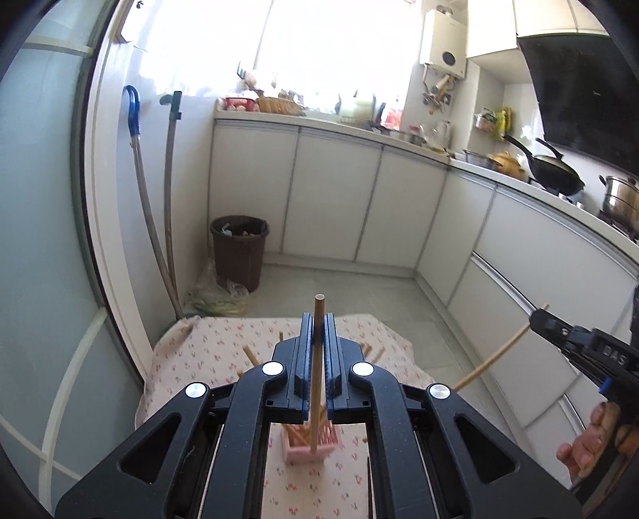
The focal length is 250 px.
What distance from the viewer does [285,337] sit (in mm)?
543

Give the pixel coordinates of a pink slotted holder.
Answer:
[309, 443]

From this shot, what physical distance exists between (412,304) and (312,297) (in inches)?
21.34

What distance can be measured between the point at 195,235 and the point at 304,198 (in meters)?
0.534

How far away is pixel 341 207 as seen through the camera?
118.8 cm

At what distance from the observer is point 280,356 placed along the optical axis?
0.301 feet

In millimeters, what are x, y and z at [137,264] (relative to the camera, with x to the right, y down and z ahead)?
(-474, 11, 511)

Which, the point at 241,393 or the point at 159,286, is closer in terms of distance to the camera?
the point at 241,393

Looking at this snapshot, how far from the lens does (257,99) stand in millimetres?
998

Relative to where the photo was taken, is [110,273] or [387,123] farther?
[387,123]

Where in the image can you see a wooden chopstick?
[318,359]

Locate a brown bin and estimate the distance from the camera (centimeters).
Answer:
[239, 249], 93.1 centimeters

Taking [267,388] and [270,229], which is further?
[270,229]

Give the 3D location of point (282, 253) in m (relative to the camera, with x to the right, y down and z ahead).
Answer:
(-0.197, -0.038, 1.283)

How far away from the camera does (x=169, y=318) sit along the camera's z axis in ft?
2.425

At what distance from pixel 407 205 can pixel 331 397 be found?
127.9 cm

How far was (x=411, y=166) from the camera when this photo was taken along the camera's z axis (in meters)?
1.118

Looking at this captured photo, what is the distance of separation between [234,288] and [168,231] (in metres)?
0.471

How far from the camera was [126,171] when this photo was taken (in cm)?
38.8

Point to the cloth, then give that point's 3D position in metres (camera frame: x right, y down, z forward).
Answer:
(224,343), at (-0.212, 0.183, 0.496)

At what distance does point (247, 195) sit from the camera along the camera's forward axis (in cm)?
110.8
